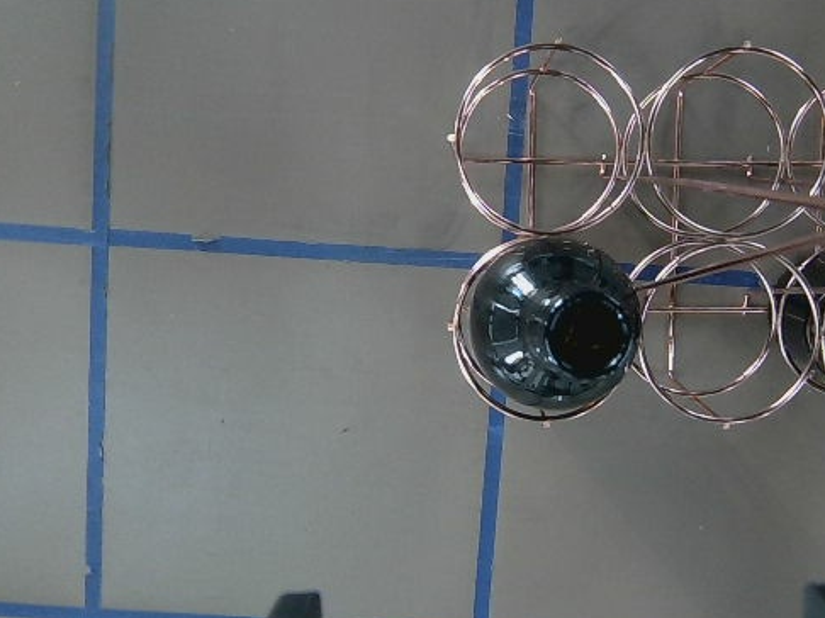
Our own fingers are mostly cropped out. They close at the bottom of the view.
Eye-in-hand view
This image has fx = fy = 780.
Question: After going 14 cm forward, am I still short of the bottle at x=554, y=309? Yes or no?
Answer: no

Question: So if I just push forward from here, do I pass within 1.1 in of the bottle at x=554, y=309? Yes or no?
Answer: no

